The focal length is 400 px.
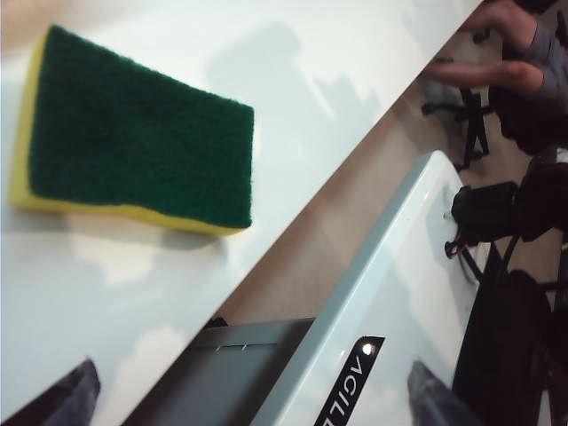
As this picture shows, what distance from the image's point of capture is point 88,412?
9.1 centimetres

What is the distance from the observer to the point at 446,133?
227.6cm

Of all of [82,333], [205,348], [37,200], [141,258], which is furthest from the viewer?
[205,348]

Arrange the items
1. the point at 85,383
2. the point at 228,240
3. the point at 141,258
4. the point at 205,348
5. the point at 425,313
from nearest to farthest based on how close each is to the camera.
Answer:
the point at 85,383 → the point at 141,258 → the point at 228,240 → the point at 425,313 → the point at 205,348

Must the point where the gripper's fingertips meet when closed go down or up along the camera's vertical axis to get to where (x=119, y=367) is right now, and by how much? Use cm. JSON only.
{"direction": "down", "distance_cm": 3.1}

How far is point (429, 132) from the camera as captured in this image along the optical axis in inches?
83.70

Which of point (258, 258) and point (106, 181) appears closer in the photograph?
point (106, 181)

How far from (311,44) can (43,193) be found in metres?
0.24

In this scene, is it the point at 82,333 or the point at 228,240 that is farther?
the point at 228,240

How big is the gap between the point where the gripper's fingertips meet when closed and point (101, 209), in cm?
10.9

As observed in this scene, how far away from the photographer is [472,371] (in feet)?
1.36

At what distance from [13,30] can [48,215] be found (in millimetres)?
81

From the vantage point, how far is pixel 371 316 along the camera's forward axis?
32.4cm

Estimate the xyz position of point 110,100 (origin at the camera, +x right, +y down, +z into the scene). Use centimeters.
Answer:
(-7.5, -4.7, 16.9)

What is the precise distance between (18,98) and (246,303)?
992mm

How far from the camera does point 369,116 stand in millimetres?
365

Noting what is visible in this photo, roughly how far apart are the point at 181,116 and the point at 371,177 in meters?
1.52

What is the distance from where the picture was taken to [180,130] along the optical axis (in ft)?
0.62

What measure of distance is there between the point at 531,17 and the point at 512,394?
6.637 feet

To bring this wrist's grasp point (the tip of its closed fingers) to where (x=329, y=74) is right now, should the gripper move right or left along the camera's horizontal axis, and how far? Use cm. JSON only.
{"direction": "right", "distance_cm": 4.0}

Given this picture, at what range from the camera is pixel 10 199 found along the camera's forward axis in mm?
162

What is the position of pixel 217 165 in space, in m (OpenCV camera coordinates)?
(-0.037, -0.024, 0.200)

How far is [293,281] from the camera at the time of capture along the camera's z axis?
1.25m

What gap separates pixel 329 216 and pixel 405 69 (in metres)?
1.01

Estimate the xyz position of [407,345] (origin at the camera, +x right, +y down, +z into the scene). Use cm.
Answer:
(10.1, 11.5, 35.2)

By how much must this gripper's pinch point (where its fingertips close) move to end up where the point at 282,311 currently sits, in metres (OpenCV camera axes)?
(-0.018, 0.255, 1.108)

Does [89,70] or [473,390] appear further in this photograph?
[473,390]
